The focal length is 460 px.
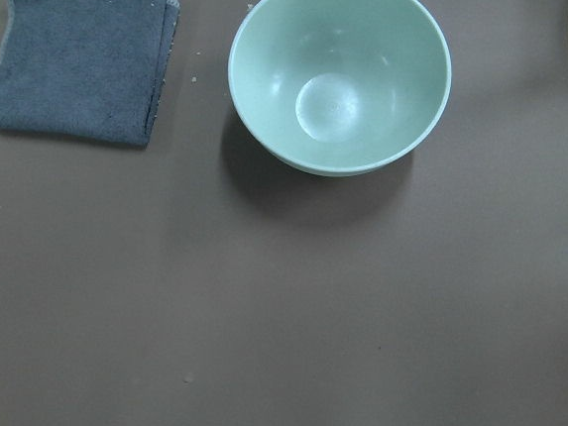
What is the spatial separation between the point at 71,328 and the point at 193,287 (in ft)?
0.278

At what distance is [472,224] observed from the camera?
0.311 m

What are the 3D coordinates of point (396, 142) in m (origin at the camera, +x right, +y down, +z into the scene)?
(0.070, -0.044, 0.288)

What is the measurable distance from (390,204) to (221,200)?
0.383ft

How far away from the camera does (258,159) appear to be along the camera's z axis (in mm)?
327

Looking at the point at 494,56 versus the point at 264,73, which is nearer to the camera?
the point at 264,73

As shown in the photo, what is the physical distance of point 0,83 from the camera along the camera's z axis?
1.095 feet

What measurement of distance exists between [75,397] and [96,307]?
58mm

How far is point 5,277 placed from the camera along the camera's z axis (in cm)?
31.3

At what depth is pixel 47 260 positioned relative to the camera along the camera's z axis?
31.5cm

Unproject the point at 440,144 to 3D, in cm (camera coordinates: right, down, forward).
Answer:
(11.1, -4.9, 32.4)

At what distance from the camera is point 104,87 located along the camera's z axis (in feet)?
1.091

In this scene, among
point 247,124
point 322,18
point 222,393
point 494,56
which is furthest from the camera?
point 494,56

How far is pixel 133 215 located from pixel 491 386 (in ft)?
0.859

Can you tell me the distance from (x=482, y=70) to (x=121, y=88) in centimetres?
26.2

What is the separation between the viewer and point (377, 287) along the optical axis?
0.303 metres

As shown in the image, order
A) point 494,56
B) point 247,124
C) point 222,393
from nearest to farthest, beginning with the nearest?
1. point 247,124
2. point 222,393
3. point 494,56

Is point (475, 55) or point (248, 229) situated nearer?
point (248, 229)

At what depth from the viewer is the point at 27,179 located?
32.9 centimetres

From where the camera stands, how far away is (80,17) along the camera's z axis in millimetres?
345

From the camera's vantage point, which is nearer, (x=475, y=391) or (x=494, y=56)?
(x=475, y=391)

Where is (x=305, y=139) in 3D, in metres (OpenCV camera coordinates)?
(0.015, -0.051, 0.318)

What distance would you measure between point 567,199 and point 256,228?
0.702 feet
